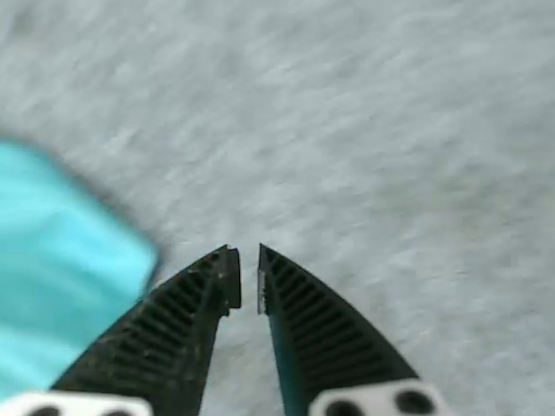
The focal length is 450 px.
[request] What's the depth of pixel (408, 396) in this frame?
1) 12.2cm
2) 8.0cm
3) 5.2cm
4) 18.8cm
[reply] 2
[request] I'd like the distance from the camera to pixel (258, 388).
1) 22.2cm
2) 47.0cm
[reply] 1
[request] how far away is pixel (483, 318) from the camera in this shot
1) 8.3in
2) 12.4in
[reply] 1
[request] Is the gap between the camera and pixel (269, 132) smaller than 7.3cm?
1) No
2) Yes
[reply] 1
